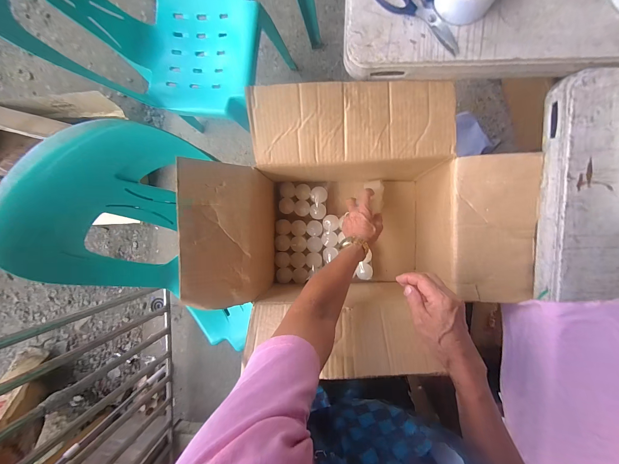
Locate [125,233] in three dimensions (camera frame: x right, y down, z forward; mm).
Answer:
(-910, 8, 1326)

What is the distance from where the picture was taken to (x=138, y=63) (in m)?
0.82

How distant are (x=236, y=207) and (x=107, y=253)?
3.982 feet

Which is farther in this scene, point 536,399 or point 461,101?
point 461,101

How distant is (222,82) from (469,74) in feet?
2.21

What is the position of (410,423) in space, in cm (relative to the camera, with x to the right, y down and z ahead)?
(7.3, 13.9, 19.5)

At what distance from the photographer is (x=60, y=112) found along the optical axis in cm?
114.5

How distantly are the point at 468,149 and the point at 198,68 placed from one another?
0.80 meters

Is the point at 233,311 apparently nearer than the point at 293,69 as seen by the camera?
Yes

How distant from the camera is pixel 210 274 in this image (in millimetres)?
434

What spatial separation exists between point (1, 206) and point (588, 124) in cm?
86.7

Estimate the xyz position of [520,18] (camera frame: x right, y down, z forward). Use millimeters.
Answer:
(311, -315, 394)

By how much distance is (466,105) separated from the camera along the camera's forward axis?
1115 millimetres

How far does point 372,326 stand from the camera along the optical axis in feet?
1.41

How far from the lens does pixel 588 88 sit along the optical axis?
1.253 ft

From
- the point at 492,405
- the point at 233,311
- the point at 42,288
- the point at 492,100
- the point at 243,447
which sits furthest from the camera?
the point at 42,288

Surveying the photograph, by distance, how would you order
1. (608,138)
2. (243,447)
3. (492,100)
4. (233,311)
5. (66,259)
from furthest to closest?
(492,100), (233,311), (66,259), (608,138), (243,447)

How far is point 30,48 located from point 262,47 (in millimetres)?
836

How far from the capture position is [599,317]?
379mm

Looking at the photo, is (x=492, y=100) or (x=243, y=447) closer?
(x=243, y=447)

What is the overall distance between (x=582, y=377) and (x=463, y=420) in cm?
22.5

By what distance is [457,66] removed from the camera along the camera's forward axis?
412mm

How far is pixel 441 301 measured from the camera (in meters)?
0.33
